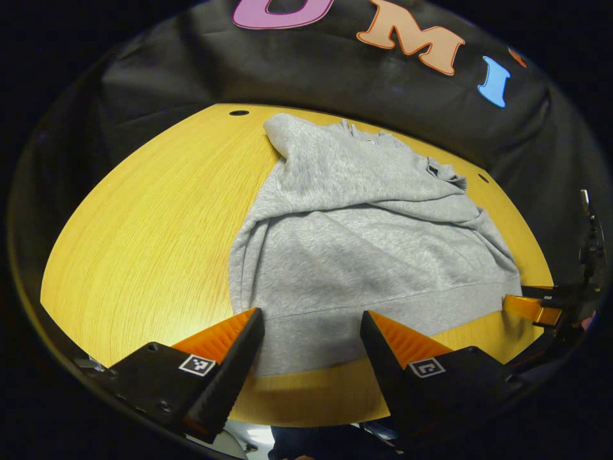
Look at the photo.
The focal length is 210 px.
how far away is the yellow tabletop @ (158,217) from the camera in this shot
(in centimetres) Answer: 18.9cm.
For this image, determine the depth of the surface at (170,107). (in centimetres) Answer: Approximately 44.0cm.
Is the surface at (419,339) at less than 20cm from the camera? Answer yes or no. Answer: Yes
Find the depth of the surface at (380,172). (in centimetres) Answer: That's 28.5cm.
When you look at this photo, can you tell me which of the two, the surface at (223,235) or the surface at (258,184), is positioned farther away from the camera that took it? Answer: The surface at (258,184) is farther.
